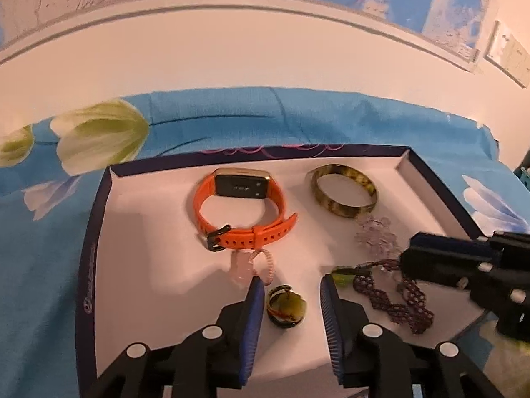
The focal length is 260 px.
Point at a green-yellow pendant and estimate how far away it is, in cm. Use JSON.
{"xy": [287, 312], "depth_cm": 13.9}
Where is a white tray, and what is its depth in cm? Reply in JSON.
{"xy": [94, 241], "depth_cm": 12.6}
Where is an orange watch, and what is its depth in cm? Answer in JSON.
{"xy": [244, 216], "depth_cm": 18.9}
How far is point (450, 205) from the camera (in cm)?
21.7
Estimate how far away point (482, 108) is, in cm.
39.5
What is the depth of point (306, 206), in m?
0.207
